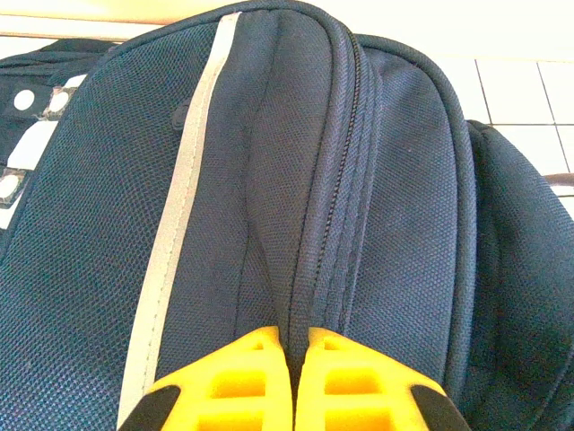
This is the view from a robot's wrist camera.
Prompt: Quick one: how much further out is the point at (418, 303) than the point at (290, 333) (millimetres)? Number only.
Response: 22

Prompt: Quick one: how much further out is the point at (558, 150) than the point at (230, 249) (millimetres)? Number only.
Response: 351

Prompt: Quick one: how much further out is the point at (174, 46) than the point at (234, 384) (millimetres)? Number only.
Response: 70

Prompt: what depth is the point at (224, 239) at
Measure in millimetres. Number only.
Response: 113

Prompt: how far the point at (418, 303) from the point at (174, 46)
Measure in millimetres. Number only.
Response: 132

